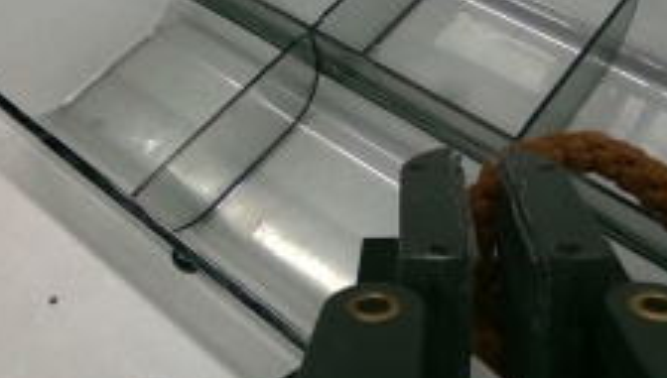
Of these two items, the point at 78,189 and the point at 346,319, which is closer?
the point at 346,319

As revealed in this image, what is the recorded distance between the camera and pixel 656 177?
8.9 cm

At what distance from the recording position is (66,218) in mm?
173

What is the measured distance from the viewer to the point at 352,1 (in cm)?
16.3

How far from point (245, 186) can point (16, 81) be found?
0.212ft

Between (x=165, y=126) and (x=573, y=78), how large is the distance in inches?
4.23

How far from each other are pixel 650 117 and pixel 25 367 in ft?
0.522

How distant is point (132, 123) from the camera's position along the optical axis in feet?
0.604

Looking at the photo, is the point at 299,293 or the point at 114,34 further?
the point at 114,34

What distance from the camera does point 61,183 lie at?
0.587 feet

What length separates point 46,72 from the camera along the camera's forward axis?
0.182 m

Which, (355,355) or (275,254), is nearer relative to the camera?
(355,355)

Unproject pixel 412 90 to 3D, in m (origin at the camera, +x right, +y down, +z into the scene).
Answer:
(0.018, -0.023, 0.148)

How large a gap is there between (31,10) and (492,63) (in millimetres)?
118

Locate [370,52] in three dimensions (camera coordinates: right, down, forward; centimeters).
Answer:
(1.1, -3.9, 18.2)

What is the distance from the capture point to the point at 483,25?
0.592 ft

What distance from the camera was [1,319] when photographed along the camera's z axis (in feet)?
0.532

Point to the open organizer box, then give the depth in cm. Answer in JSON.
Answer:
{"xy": [90, 72], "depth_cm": 19.3}
